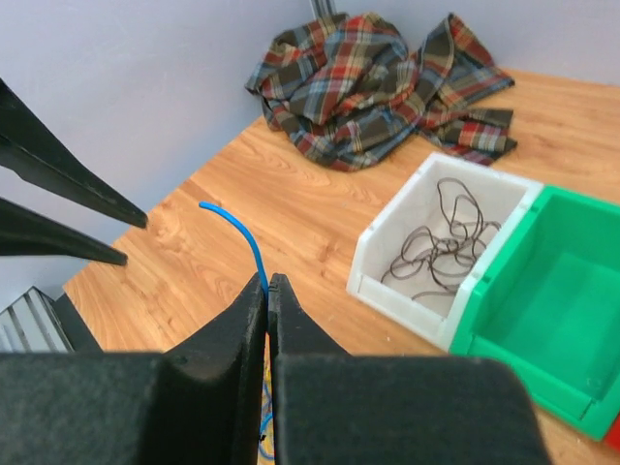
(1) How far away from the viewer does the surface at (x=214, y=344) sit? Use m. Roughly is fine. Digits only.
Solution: 0.08
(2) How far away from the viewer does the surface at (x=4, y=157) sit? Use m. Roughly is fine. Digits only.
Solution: 0.16
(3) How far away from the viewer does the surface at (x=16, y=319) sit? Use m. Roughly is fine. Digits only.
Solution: 0.62
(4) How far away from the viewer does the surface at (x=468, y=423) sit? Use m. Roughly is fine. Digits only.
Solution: 0.03
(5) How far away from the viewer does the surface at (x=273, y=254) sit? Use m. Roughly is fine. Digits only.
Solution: 0.55
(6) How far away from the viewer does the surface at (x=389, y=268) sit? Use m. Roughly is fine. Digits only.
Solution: 0.48
